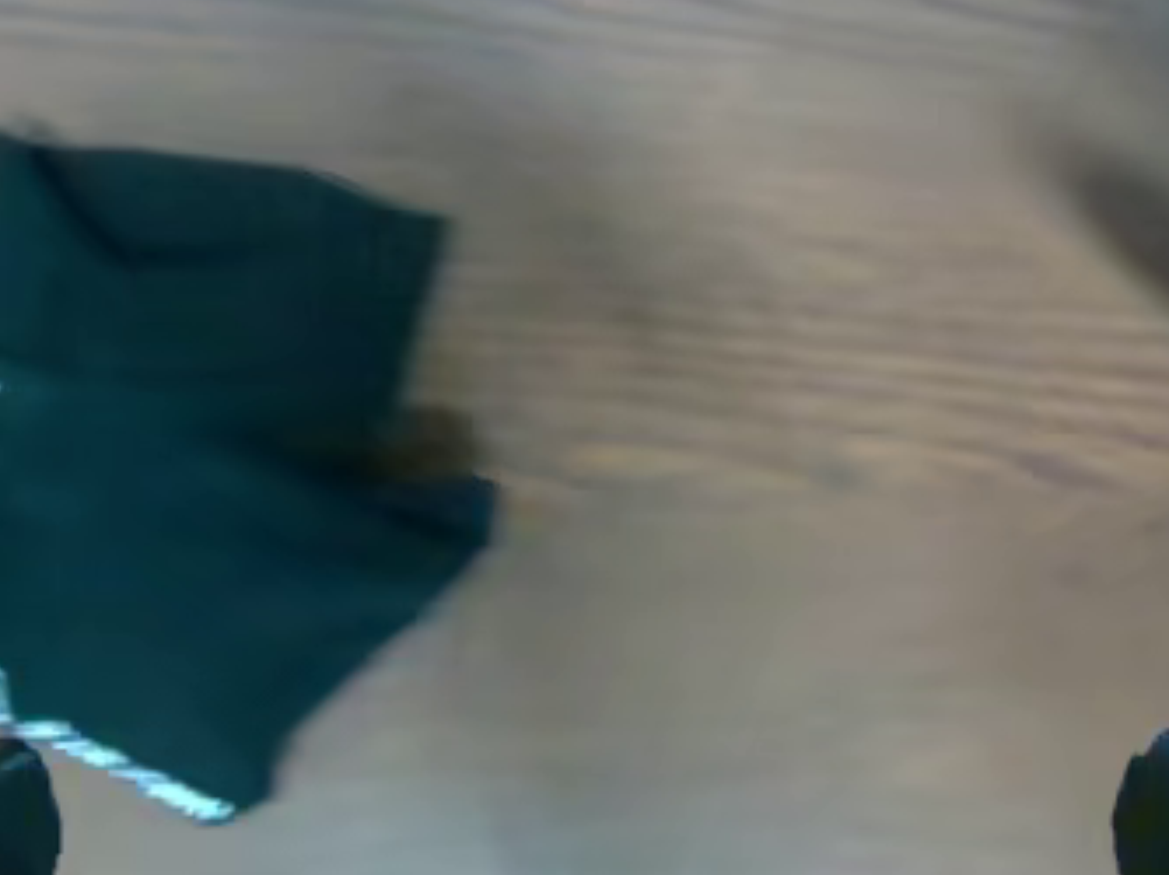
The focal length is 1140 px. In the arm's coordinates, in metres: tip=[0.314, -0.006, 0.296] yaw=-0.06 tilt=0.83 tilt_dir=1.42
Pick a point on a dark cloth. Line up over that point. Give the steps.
Dark cloth: at (106, 372)
Where the gripper would land: (488, 821)
Error right in the picture ≈ -0.129 m
Error up in the picture ≈ 0.132 m
Picture right, in the arm's axes = (cos(yaw), sin(yaw)) = (cos(-0.06), sin(-0.06)) = (0.998, -0.060)
Picture up, in the arm's axes = (-sin(yaw), cos(yaw)) = (0.060, 0.998)
Move = error right × picture right + error up × picture up = -0.129 × (0.998, -0.060) + 0.132 × (0.060, 0.998) = (-0.121, 0.139) m
Goal = tip + move = (0.314, -0.006) + (-0.121, 0.139) = (0.193, 0.133) m
Length of the move = √((-0.121)² + 0.139²) = 0.184 m
Lined up before the move (within 0.02 m)? 0.184 ≥ 0.02, so no
